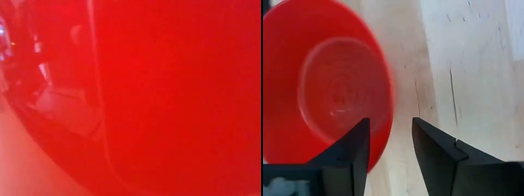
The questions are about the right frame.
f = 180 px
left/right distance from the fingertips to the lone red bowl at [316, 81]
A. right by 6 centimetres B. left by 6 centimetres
B
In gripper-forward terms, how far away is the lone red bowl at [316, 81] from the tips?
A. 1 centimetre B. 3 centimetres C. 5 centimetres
C
